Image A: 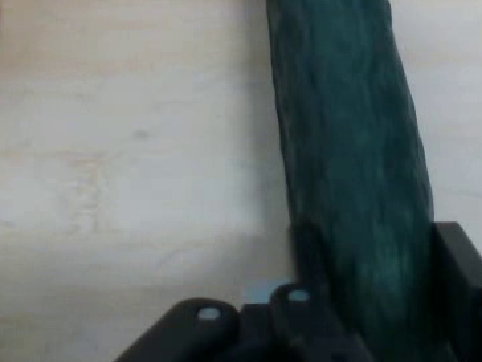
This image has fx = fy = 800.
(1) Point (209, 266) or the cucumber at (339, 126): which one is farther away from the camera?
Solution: Point (209, 266).
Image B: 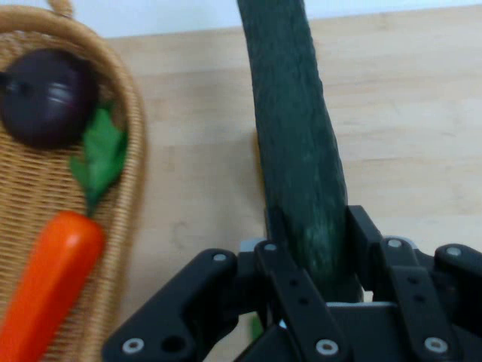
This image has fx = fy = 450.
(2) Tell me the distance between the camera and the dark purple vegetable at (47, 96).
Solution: 13.6 inches.
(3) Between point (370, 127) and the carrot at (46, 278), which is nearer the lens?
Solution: The carrot at (46, 278).
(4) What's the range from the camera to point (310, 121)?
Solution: 7.6 inches.
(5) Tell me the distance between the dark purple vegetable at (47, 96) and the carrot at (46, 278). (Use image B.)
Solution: 5.3 inches.
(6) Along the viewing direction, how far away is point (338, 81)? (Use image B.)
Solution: 15.7 inches.
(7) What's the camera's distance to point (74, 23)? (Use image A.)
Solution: 9.9 inches.
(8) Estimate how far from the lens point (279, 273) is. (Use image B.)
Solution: 5.0 inches.
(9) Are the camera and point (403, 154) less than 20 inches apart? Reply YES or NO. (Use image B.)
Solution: YES.
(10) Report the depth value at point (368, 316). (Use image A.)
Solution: 6.9 inches.
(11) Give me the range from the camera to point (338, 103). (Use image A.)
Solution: 7.6 inches.
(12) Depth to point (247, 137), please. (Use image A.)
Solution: 9.5 inches.
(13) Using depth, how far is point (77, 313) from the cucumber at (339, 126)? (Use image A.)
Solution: 3.6 inches.
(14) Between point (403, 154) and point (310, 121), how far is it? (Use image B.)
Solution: 7.8 inches.
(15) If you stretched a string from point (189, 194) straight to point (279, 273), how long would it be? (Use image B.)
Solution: 9.8 inches.
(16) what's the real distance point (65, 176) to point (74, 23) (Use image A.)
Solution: 2.0 inches.
